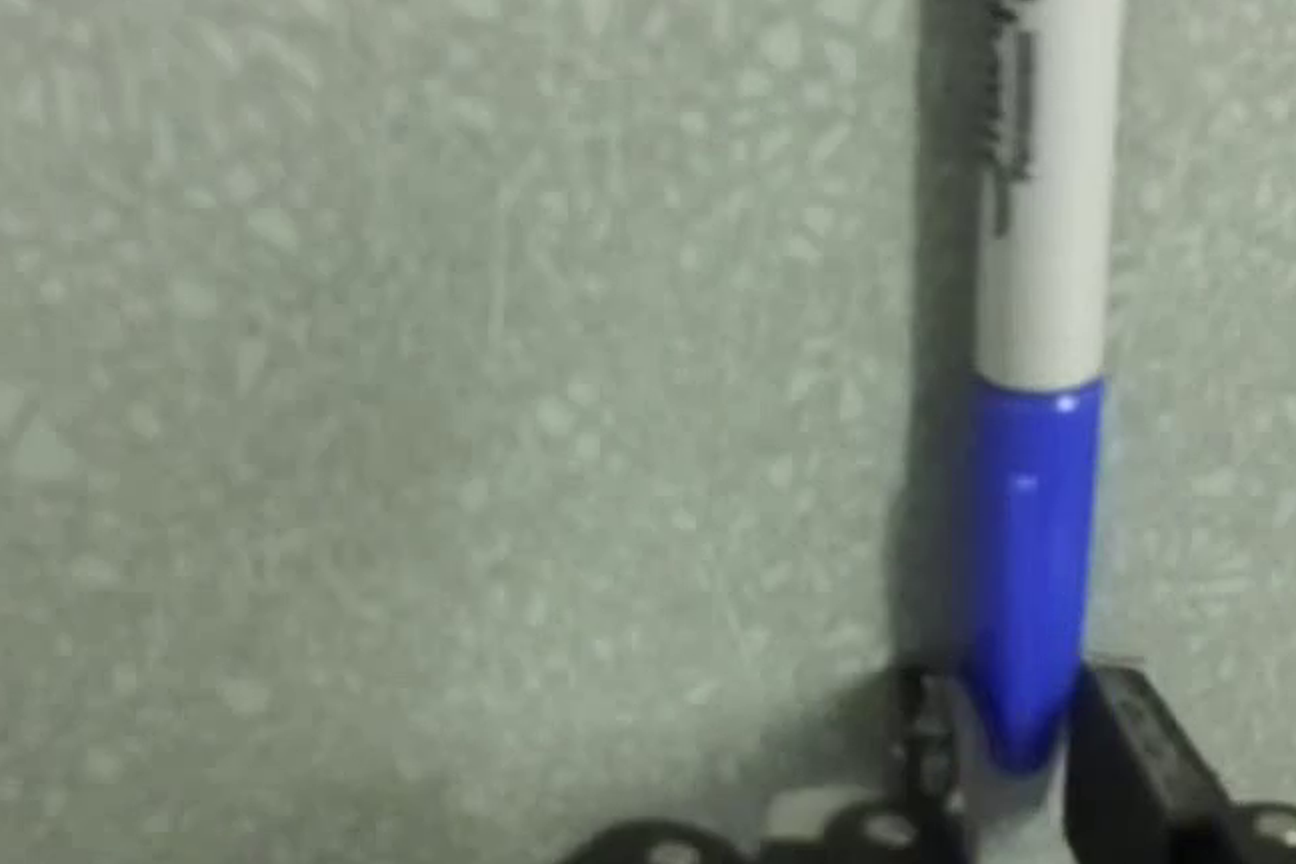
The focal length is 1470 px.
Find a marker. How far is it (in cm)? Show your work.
Position in the image: (1025, 383)
Edge pixels: (979, 312), (1105, 316)
Span in pixels = √((1105 - 979)² + (316 - 312)²) = 126 px
True span ≈ 1.2 cm
Distance from the camera = focal length × true span / span in pixels = 1470 × 1.2 / 126 = 14.0 cm
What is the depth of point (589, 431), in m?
0.143
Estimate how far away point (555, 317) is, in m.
0.136
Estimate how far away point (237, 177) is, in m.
0.122
